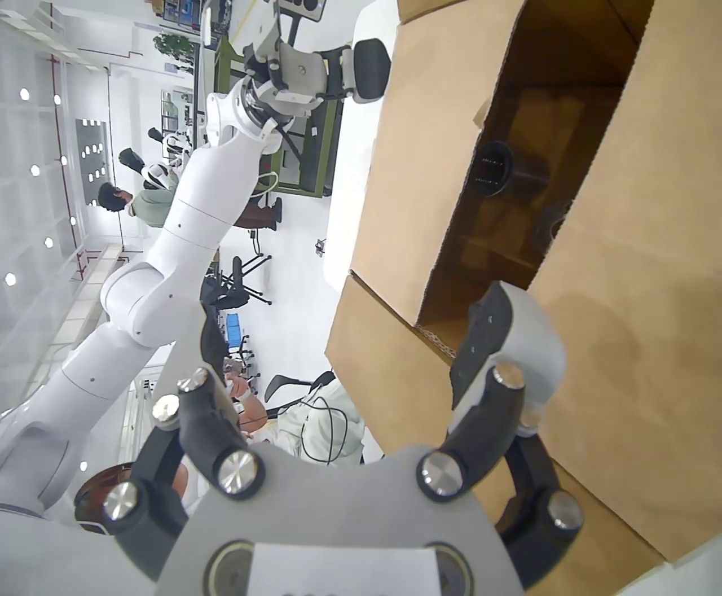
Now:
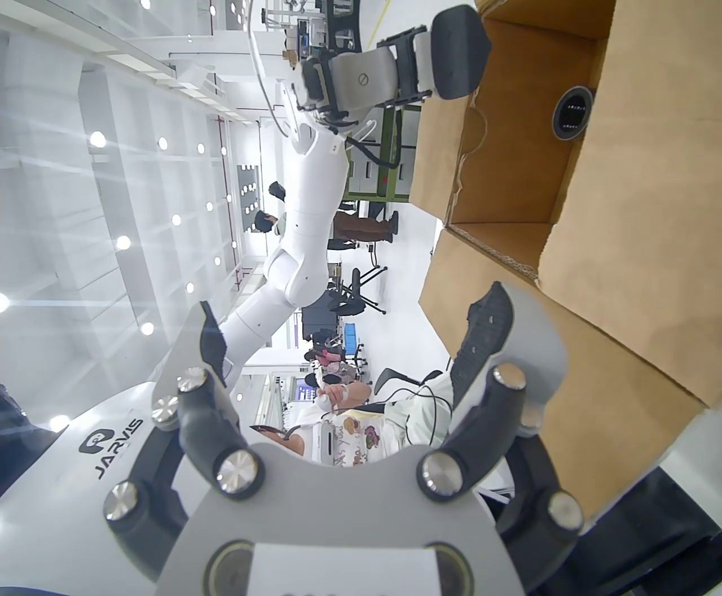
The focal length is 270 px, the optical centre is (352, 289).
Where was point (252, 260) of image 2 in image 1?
[101, 241]
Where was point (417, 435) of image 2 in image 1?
[312, 446]
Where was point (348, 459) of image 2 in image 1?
hidden
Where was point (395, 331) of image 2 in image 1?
[282, 322]
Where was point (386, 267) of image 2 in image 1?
[270, 256]
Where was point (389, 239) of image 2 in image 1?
[273, 227]
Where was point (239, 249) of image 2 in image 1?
[80, 226]
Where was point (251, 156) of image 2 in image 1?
[97, 110]
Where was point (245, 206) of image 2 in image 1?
[87, 172]
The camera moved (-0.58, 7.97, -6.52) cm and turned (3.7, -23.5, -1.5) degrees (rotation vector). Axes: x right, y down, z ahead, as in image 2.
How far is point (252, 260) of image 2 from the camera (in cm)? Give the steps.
Same point in image 1: (101, 241)
Lens distortion: too large to triangulate
Depth ≈ 671.1 cm
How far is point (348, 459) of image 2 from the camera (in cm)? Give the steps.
Same point in image 1: hidden, so can't triangulate
Depth ≈ 97.9 cm
